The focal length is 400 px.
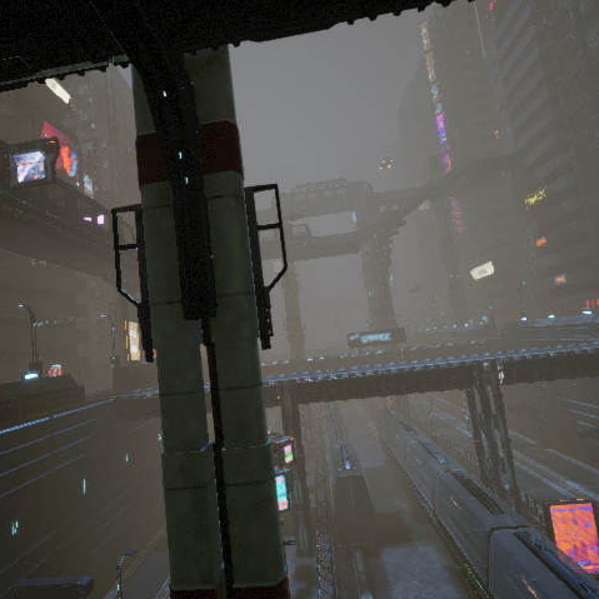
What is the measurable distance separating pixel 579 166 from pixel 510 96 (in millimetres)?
18380

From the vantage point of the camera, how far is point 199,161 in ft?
26.0

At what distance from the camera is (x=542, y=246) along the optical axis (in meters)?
60.1

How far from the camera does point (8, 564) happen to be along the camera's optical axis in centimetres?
1728

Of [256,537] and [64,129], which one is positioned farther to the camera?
[64,129]

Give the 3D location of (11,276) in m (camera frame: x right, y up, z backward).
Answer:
(-25.59, 2.00, -33.44)

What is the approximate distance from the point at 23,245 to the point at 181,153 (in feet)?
82.1

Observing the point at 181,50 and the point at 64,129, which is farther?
the point at 64,129

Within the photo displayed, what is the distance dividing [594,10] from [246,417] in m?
65.2

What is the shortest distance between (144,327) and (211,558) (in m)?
4.62

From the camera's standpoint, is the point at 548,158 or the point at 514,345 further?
the point at 548,158

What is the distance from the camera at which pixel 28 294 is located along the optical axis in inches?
1461

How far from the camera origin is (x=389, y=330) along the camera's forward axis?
2188 inches

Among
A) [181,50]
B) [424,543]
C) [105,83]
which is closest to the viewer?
[181,50]

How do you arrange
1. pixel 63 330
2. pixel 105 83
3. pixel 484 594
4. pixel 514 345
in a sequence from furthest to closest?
pixel 105 83 → pixel 514 345 → pixel 63 330 → pixel 484 594

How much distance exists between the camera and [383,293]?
68.3 m

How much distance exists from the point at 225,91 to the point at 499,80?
76.2 m

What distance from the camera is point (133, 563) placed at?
28190 mm

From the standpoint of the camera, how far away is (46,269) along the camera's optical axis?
38388 mm

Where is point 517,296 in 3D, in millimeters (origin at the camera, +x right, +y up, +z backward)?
(39644, 463, -77476)

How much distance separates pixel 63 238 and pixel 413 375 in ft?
83.9

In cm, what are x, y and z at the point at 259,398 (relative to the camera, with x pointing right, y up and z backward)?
(-81, -193, -777)

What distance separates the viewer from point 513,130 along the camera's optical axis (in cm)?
6675
